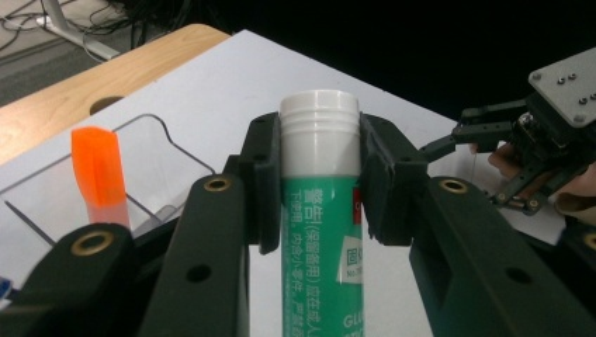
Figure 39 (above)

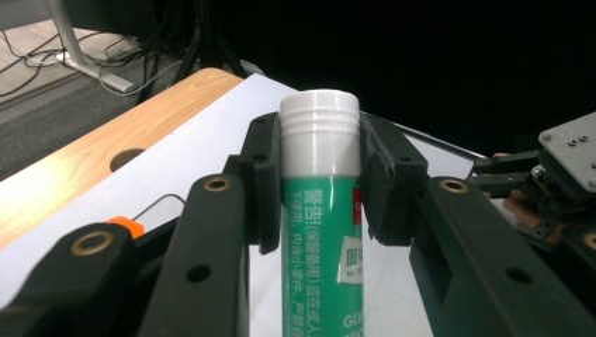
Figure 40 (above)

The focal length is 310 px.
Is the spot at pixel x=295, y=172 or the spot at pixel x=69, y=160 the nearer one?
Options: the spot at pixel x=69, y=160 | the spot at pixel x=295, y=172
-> the spot at pixel x=295, y=172
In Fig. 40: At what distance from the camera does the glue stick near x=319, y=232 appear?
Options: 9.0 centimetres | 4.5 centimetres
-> 9.0 centimetres
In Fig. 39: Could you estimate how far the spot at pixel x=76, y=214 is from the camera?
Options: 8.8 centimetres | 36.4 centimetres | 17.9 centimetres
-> 17.9 centimetres
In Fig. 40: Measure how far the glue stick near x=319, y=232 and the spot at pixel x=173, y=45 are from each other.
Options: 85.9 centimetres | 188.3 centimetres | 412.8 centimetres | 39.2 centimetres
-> 188.3 centimetres
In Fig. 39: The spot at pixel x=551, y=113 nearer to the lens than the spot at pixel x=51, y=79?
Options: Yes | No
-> Yes
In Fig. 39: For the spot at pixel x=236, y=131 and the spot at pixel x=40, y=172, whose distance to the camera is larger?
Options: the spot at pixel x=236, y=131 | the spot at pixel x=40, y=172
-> the spot at pixel x=236, y=131
